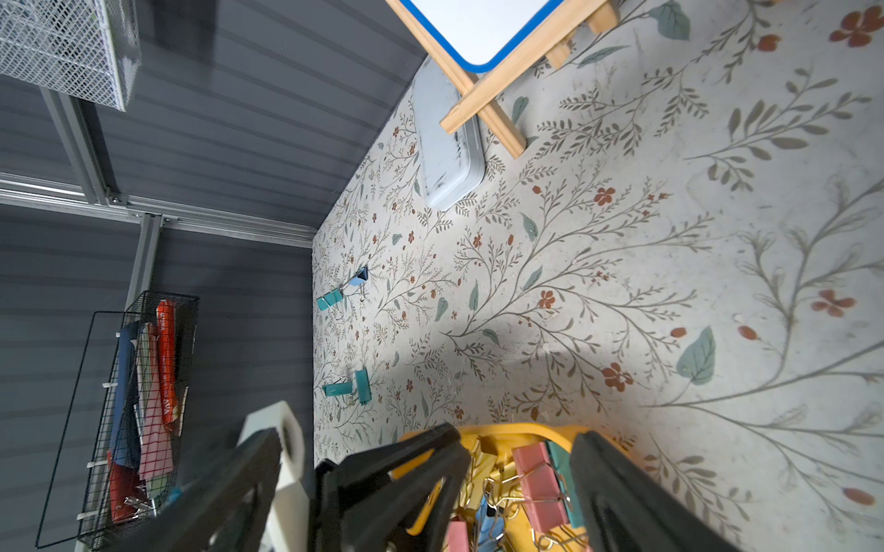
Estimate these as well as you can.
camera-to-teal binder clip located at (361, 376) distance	55.3 centimeters.
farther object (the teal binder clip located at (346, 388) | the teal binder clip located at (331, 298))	The teal binder clip located at (331, 298).
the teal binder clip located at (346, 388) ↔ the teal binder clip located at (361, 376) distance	5.6 centimeters.
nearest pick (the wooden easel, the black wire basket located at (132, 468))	The wooden easel.
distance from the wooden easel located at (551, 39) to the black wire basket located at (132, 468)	76.0 centimeters.
